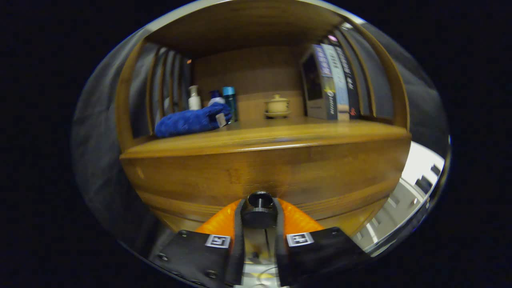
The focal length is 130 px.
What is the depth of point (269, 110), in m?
0.394
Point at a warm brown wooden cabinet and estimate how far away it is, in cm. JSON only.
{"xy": [264, 176], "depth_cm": 13.4}
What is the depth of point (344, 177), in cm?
13.6
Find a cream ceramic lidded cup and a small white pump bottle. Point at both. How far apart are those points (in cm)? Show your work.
Cream ceramic lidded cup: at (277, 105), depth ≈ 37.5 cm
Small white pump bottle: at (194, 98), depth ≈ 41.0 cm
Offset in the image plane ≈ 30.2 cm
Depth offset = 41.0 - 37.5 = 3.5 cm
Distance = √(offset in the image plane² + depth offset²) = √(30.2² + 3.5²) = 30.4 cm
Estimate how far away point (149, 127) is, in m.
0.245
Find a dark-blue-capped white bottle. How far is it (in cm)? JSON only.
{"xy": [216, 97], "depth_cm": 40.7}
